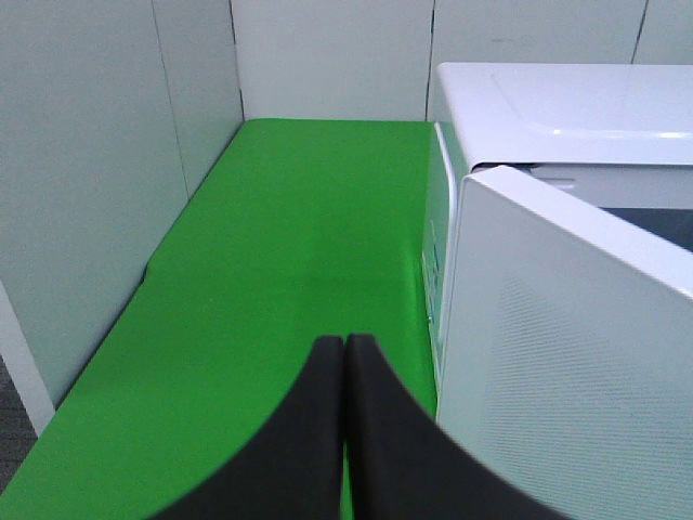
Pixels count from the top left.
Question: Has the point at (364, 160) got more than 2000 millimeters of space between it and the camera?
Answer: Nope.

Question: How far is the point at (463, 51) from where the picture was taken in mm?
Answer: Around 960 millimeters.

Question: Which object, the point at (276, 215) or the point at (418, 35), has more distance to the camera?
Answer: the point at (418, 35)

Question: Which of these two is further from the camera: the point at (572, 293), the point at (286, 62)?
Answer: The point at (286, 62) is the more distant one.

Question: Say the depth of the point at (329, 236). (Unit: mm)
Answer: Estimated at 726 millimeters.

